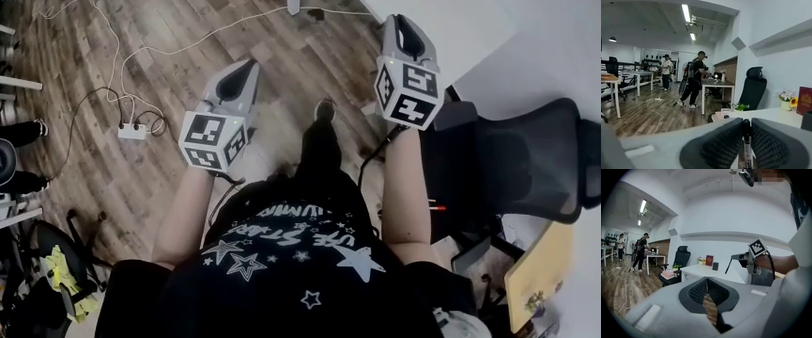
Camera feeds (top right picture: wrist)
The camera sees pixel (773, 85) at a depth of 0.99 m.
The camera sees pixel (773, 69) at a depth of 0.98 m.
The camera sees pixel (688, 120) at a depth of 2.19 m.
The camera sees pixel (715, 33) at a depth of 4.81 m.
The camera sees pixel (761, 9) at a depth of 0.98 m.
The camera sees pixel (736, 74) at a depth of 1.80 m.
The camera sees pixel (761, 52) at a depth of 1.24 m.
